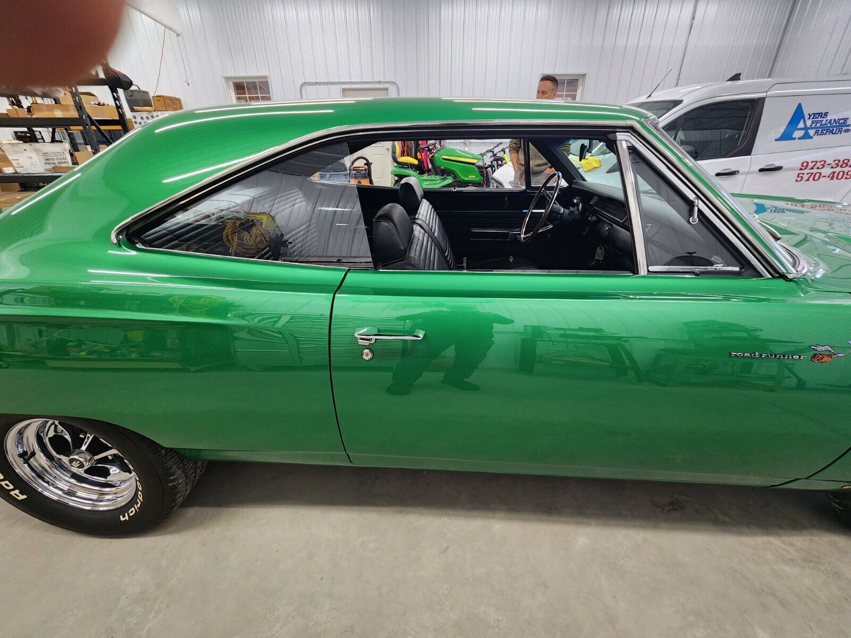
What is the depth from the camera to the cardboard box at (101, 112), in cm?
462.9
